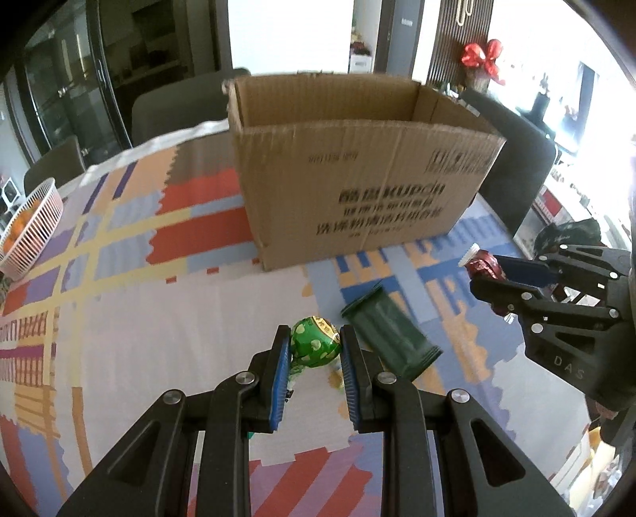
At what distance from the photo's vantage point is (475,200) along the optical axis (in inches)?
12.76

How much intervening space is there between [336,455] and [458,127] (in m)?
0.340

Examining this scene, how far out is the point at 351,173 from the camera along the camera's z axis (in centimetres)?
15.6

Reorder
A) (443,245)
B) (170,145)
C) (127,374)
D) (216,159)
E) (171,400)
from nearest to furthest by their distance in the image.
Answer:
1. (171,400)
2. (127,374)
3. (443,245)
4. (216,159)
5. (170,145)

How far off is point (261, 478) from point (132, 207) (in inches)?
15.55

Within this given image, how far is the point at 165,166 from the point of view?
360 millimetres

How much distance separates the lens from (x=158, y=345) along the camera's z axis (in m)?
0.192

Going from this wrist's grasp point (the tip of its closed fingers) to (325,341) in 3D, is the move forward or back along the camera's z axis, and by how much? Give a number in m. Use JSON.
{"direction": "back", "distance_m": 0.029}

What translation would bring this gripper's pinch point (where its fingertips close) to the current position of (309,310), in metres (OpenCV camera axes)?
(-0.005, 0.001, 0.090)

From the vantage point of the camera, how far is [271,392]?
0.069m

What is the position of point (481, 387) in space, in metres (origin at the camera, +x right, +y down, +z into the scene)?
(0.161, 0.113, 0.176)

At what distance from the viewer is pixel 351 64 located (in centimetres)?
238.9

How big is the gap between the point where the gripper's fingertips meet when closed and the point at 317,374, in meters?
0.077

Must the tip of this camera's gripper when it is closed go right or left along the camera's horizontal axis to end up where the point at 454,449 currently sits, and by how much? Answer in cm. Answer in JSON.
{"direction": "right", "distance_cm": 3.8}

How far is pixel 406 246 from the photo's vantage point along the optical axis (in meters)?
0.265

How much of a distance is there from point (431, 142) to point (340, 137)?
0.231ft

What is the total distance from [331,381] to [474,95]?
0.846 metres

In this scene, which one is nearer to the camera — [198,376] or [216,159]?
[198,376]

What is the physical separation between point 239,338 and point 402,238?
194 millimetres

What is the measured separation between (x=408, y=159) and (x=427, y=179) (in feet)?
0.109

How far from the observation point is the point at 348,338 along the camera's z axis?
0.338ft

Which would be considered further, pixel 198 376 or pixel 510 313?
pixel 198 376

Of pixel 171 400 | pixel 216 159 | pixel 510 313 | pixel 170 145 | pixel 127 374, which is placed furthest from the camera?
pixel 170 145

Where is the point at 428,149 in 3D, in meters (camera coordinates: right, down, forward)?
(0.083, -0.088, 0.149)

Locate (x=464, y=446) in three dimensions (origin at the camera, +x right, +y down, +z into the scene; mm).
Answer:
(38, 44, 41)

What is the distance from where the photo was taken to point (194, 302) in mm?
219

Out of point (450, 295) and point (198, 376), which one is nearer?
point (198, 376)
